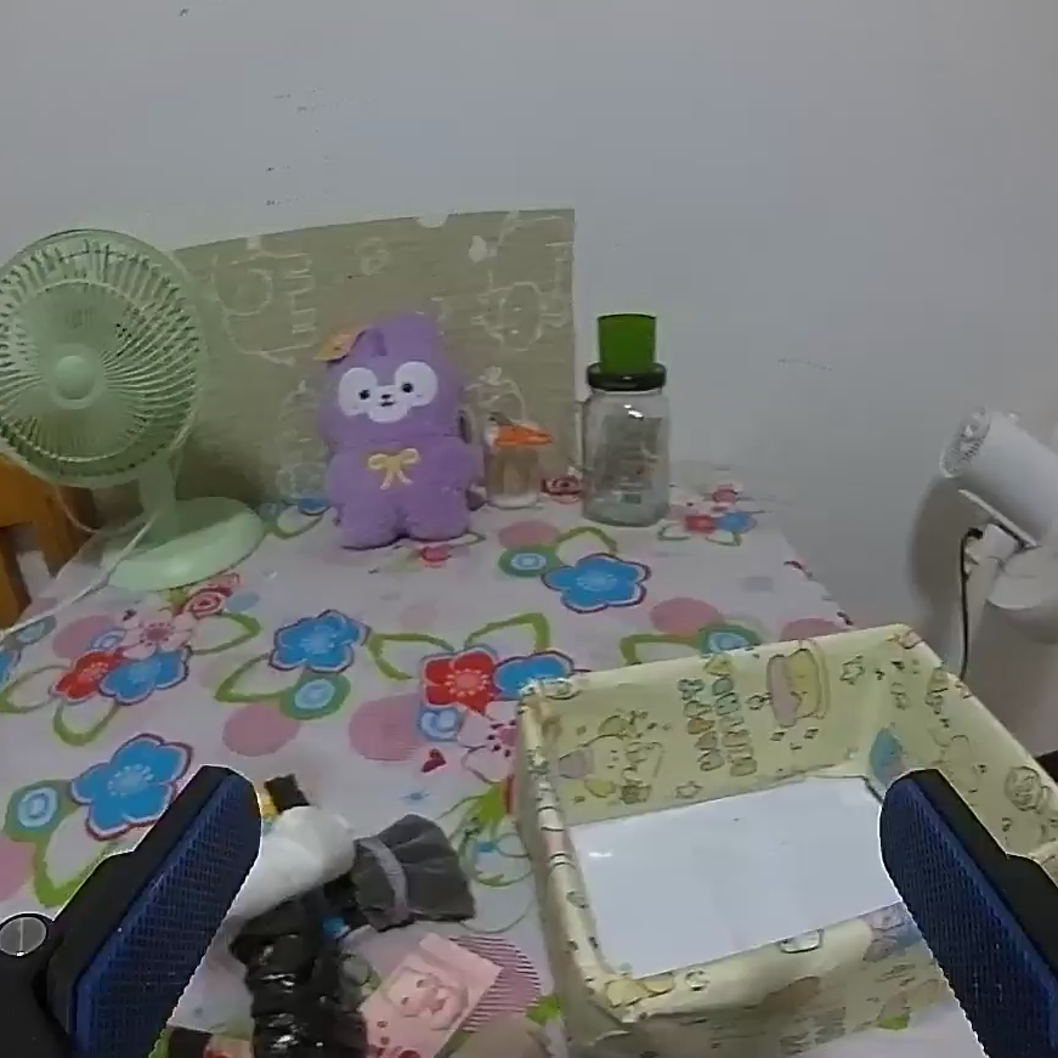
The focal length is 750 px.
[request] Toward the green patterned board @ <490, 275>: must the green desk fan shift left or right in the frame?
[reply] right
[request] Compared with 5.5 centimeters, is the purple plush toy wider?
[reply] yes
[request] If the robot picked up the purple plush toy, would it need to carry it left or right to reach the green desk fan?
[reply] left
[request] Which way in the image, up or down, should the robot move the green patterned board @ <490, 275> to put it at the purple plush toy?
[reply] down
